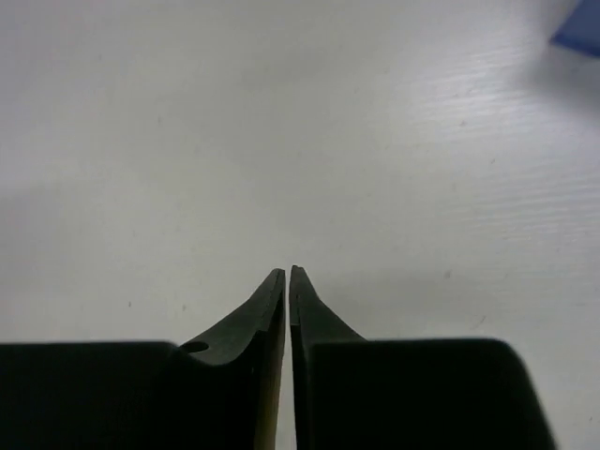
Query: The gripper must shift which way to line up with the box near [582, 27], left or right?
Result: right
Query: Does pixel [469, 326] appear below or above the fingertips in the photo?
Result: below
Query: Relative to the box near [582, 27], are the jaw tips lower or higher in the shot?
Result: lower
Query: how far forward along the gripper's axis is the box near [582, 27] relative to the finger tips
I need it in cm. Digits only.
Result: 10.2
